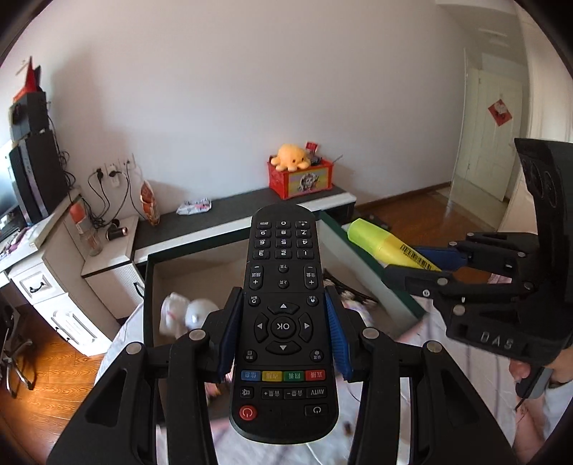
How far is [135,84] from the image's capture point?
0.698m

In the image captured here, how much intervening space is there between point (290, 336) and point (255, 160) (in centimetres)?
123.2

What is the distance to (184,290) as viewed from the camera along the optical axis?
0.292m

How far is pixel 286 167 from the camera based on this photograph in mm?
1103

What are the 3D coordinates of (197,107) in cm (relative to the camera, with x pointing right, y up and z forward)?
(-42.1, 64.7, 91.8)

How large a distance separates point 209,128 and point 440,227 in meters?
2.032

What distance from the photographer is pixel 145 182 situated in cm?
96.9

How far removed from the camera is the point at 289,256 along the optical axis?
0.126 m

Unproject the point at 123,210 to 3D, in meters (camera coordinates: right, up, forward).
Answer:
(-0.875, 0.136, 0.988)

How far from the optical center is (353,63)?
1.084 metres

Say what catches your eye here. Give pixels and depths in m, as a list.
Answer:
- box (149,286): 0.241 m
- yellow highlighter (380,243): 0.147 m
- red crate (301,179): 1.158 m
- remote (284,322): 0.096 m

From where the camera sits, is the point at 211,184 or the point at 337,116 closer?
the point at 211,184

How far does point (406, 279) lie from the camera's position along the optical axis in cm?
12.6

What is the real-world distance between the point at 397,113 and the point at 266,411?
2004 millimetres

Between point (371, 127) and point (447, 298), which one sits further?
point (371, 127)

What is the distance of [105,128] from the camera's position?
0.738 metres

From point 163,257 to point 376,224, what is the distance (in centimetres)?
164.9

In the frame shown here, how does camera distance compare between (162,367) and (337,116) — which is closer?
(162,367)
